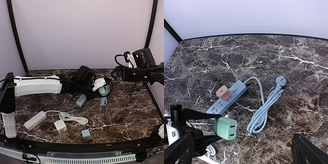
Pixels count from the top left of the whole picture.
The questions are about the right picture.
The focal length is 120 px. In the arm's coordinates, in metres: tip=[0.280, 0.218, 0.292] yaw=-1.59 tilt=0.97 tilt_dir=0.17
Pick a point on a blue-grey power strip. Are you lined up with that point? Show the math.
Blue-grey power strip: pixel (227, 99)
Where the gripper would land, going straight down: (267, 140)
Offset right in the image ≈ -0.130 m
Offset up in the image ≈ 0.146 m
Image right, in the arm's axes = (cos(yaw), sin(yaw)) = (cos(-1.59), sin(-1.59)) = (-0.019, -1.000)
Image up, in the arm's axes = (-sin(yaw), cos(yaw)) = (1.000, -0.019)
Move = offset right × image right + offset up × image up = -0.130 × (-0.019, -1.000) + 0.146 × (1.000, -0.019) = (0.148, 0.127) m
Target = tip + move = (0.280, 0.218) + (0.148, 0.127) = (0.428, 0.345) m
Length of the move = √(0.148² + 0.127²) = 0.195 m
Lined up (within 0.02 m)? 0.195 ≥ 0.02, so no
